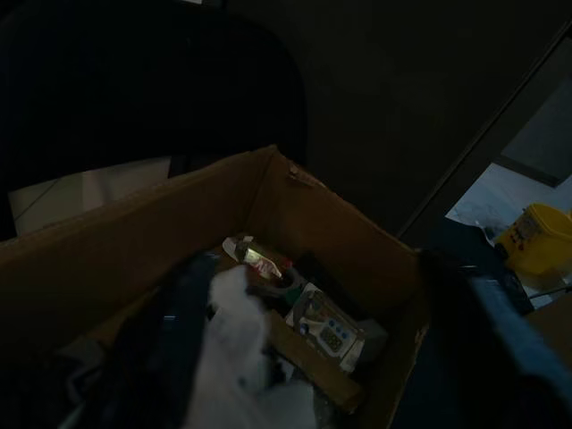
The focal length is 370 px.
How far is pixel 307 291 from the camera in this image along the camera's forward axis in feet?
1.43

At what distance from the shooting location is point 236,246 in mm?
500

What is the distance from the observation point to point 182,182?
372mm

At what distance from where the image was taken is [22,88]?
1.159 ft

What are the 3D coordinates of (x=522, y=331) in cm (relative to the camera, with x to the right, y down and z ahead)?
(4.3, 2.2, 6.9)

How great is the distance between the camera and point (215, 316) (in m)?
0.29

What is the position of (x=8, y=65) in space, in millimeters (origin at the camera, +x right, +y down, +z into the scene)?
(-267, -137, 342)

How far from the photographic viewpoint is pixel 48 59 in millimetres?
359

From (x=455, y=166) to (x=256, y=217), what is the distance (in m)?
0.40

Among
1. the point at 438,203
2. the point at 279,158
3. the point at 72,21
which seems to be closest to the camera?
the point at 72,21

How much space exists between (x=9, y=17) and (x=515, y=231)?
1.70m

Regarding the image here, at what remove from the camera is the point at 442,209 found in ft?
2.43

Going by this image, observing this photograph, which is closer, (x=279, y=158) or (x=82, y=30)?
(x=82, y=30)

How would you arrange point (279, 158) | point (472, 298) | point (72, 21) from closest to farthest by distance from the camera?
point (472, 298), point (72, 21), point (279, 158)

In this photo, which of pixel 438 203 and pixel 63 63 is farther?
pixel 438 203

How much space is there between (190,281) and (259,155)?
40.8 cm

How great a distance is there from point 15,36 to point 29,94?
5.1 centimetres

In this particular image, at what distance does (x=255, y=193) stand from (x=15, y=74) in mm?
302

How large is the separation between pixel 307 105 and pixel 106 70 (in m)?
0.30

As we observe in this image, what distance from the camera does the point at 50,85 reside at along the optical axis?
14.45 inches

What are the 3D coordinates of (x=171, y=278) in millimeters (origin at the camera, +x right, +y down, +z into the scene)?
(-30, 16, 90)

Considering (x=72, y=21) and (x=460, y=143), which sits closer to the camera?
(x=72, y=21)

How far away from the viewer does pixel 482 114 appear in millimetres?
637
